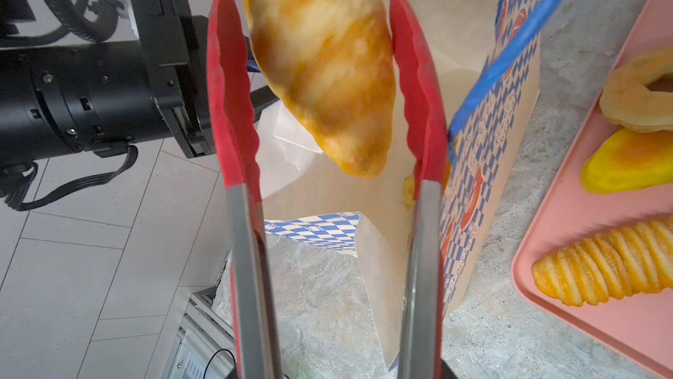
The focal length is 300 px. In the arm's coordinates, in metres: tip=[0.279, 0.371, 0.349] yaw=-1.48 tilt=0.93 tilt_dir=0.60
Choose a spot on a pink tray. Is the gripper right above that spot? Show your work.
Pink tray: pixel (624, 333)
Where the gripper would land: (343, 371)
Gap right in the picture ≈ 0.116 m
Gap up in the picture ≈ -0.006 m, ignoring height (the point only appears above the landing spot because of the viewpoint)
Picture right, in the arm's axes = (cos(yaw), sin(yaw)) = (cos(-1.48), sin(-1.48)) = (0.091, -0.996)
Picture up, in the arm's axes = (-sin(yaw), cos(yaw)) = (0.996, 0.091)
Move = gap right * picture right + gap up * picture up = 0.116 * (0.091, -0.996) + (-0.006) * (0.996, 0.091) = (0.005, -0.116) m
Goal = tip + move = (0.279, 0.371) + (0.005, -0.116) = (0.284, 0.255) m
Length of the move = sqrt(0.005^2 + (-0.116)^2) = 0.116 m
Lined up (within 0.02 m)? 0.116 >= 0.02, so no
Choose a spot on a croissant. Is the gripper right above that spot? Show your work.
Croissant: pixel (319, 51)
Where the gripper would land: (343, 371)
Gap right in the picture ≈ -0.006 m
Gap up in the picture ≈ 0.110 m
Picture right, in the arm's axes = (cos(yaw), sin(yaw)) = (cos(-1.48), sin(-1.48)) = (0.091, -0.996)
Picture up, in the arm's axes = (-sin(yaw), cos(yaw)) = (0.996, 0.091)
Move = gap right * picture right + gap up * picture up = -0.006 * (0.091, -0.996) + 0.110 * (0.996, 0.091) = (0.109, 0.016) m
Goal = tip + move = (0.279, 0.371) + (0.109, 0.016) = (0.388, 0.387) m
Length of the move = sqrt(0.109^2 + 0.016^2) = 0.110 m
Lined up (within 0.02 m)? 0.110 >= 0.02, so no
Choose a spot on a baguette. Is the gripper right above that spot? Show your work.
Baguette: pixel (671, 248)
Where the gripper would land: (343, 371)
Gap right in the picture ≈ 0.156 m
Gap up in the picture ≈ 0.064 m
Picture right, in the arm's axes = (cos(yaw), sin(yaw)) = (cos(-1.48), sin(-1.48)) = (0.091, -0.996)
Picture up, in the arm's axes = (-sin(yaw), cos(yaw)) = (0.996, 0.091)
Move = gap right * picture right + gap up * picture up = 0.156 * (0.091, -0.996) + 0.064 * (0.996, 0.091) = (0.078, -0.150) m
Goal = tip + move = (0.279, 0.371) + (0.078, -0.150) = (0.357, 0.221) m
Length of the move = sqrt(0.078^2 + (-0.150)^2) = 0.169 m
Lined up (within 0.02 m)? 0.169 >= 0.02, so no
